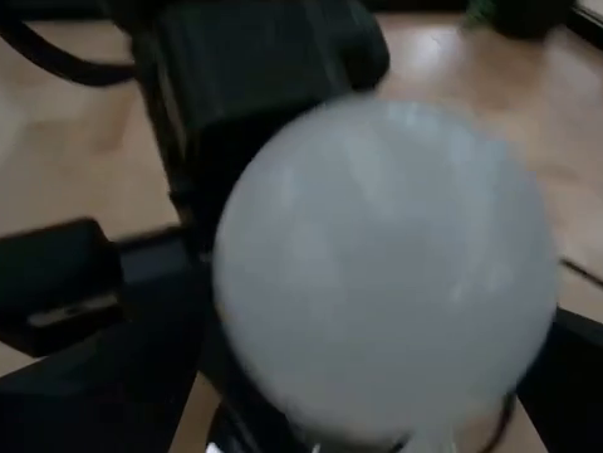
So which is further, the point at x=584, y=176 or the point at x=118, y=405? The point at x=584, y=176
closest to cam between the point at x=63, y=135 and the point at x=478, y=239? The point at x=478, y=239
11 inches: is the point at x=523, y=93 farther than that from the camera? Yes or no? Yes
Estimate the camera's range to the point at x=594, y=217. A rough figure will do. 10 inches
Tell me the distance from the viewpoint to the point at x=437, y=53. A rough figure will do. 18 inches
Find the distance between the point at x=437, y=53 and the point at x=594, y=217. A rough figure will do. 10 inches
